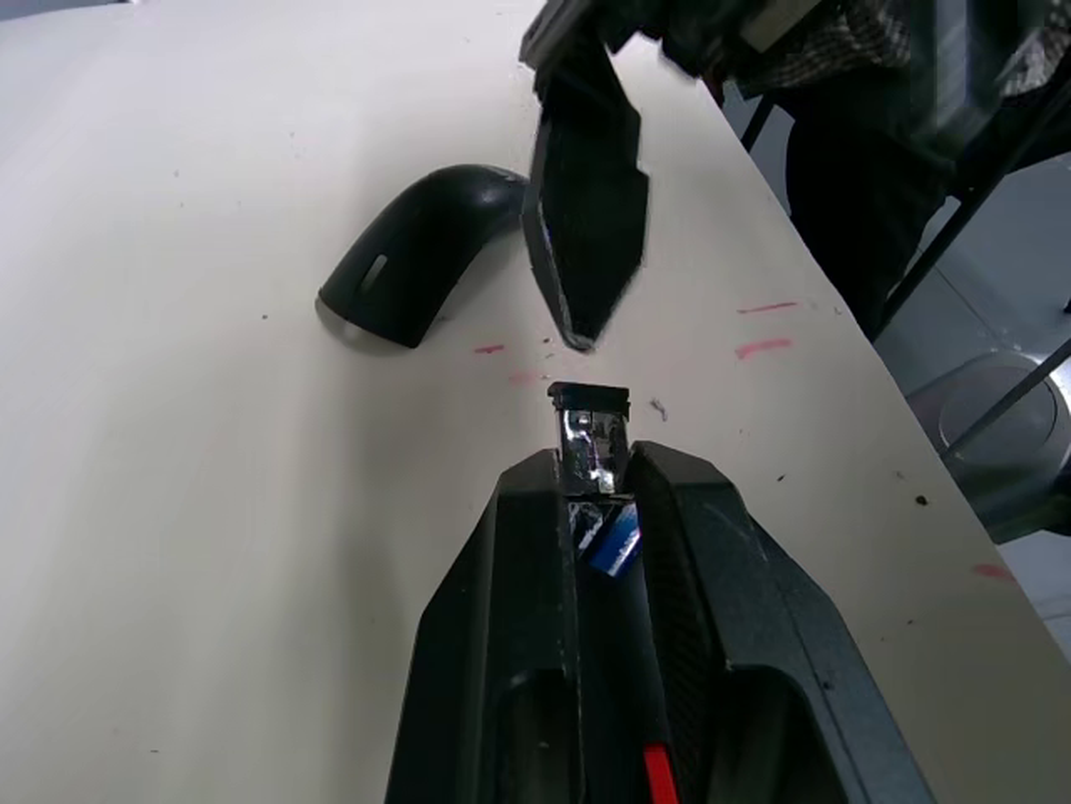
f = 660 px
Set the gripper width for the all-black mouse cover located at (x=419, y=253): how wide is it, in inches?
~1.7 in.

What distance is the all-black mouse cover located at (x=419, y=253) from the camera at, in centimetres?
~26.3 cm.

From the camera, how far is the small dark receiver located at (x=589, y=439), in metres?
~0.110 m.

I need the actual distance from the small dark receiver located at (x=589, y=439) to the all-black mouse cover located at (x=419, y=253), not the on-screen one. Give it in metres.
~0.176 m.

